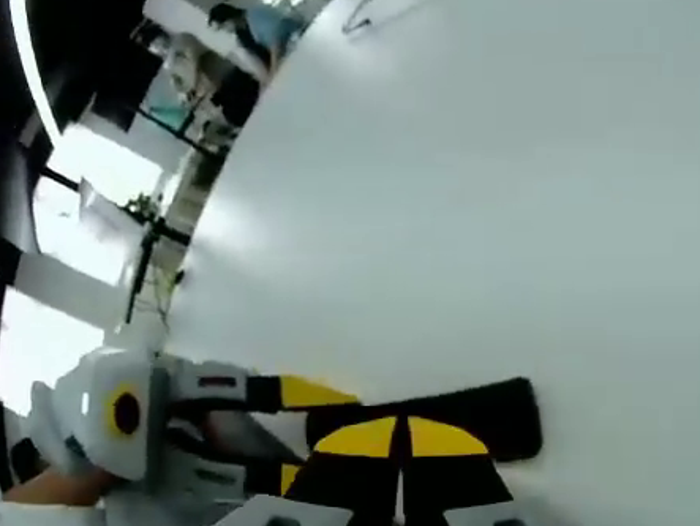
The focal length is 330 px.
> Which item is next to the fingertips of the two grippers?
A long black object is next to the fingertips of the two grippers.
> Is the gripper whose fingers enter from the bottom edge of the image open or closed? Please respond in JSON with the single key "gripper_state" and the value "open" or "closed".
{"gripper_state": "closed"}
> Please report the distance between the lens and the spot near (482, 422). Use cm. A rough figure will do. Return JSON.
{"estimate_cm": 12}
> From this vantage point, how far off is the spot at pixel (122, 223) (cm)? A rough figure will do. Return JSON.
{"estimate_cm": 72}
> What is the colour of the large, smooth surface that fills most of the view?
The large surface is white to pale grey.
